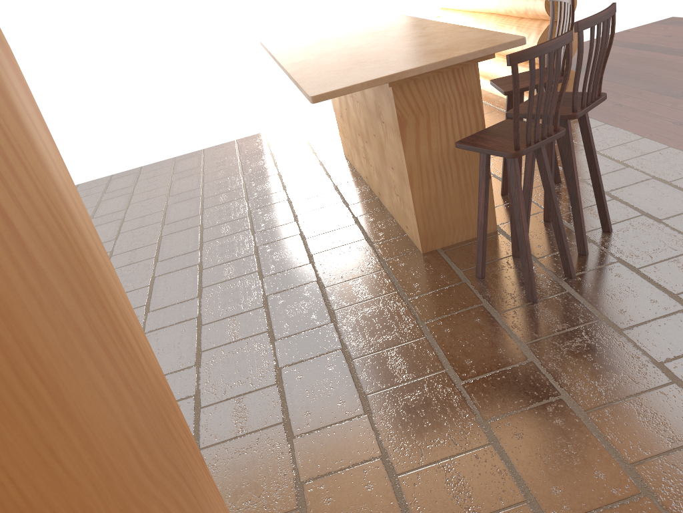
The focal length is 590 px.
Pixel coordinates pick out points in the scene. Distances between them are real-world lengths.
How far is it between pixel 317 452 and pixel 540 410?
972 millimetres

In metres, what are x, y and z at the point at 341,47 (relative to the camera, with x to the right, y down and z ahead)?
(0.00, -1.51, 4.27)

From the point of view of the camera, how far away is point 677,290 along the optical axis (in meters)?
3.00

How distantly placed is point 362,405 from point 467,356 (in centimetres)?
58

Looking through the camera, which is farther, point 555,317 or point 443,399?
point 555,317

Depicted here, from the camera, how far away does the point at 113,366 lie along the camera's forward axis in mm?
683

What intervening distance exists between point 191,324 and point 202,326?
0.31 ft

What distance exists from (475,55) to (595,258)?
4.43 feet

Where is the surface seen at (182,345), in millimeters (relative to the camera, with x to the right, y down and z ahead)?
(-971, 540, 3612)

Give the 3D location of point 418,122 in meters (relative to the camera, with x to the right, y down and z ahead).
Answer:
(0.46, -0.80, 3.55)

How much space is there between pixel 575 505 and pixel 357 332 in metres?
1.50

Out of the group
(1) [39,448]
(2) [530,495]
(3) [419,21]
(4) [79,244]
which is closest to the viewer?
(1) [39,448]

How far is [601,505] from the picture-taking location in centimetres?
206

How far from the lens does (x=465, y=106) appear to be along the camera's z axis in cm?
357

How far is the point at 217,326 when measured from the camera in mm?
3705

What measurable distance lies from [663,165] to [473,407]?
2.74 meters

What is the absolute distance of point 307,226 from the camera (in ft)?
15.6

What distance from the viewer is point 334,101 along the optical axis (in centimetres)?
574

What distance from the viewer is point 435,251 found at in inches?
154

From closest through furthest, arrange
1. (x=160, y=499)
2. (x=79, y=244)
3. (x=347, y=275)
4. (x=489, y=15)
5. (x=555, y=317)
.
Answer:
(x=79, y=244), (x=160, y=499), (x=555, y=317), (x=347, y=275), (x=489, y=15)

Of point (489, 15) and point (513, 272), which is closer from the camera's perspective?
point (513, 272)

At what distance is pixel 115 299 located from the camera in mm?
729

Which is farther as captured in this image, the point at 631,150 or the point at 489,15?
the point at 489,15
